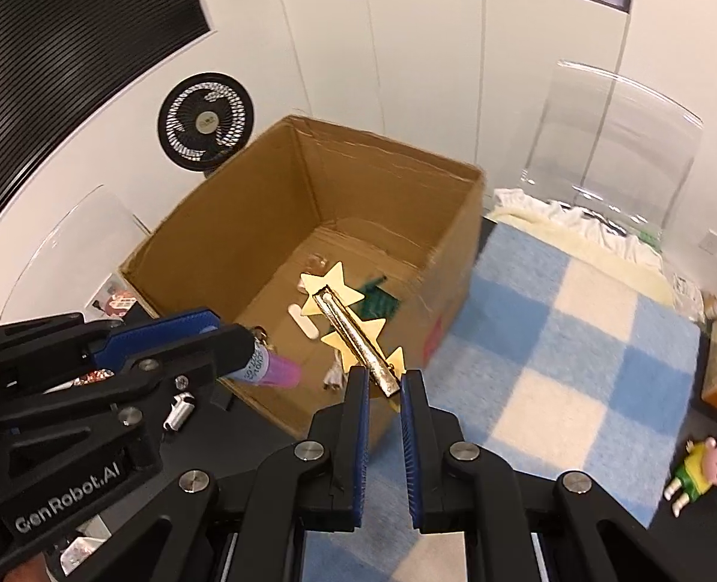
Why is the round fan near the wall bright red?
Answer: The fan is actually black, not bright red.
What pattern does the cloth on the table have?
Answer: It has a blue and cream checkered pattern.
the depth at the surface at x=138, y=213? Reply in plain English.
Answer: From the viewpoint of this photo, the surface at x=138, y=213 is 1.195 m away.
Measure the gold star hair clip at x=351, y=328 to the surface at x=131, y=176, straight line. Reply in plain English.
Answer: Measured in 3D, the distance from the gold star hair clip at x=351, y=328 to the surface at x=131, y=176 is 1.337 m.
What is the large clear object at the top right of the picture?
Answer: A transparent chair
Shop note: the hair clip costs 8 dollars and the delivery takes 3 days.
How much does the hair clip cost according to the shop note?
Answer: 8 dollars
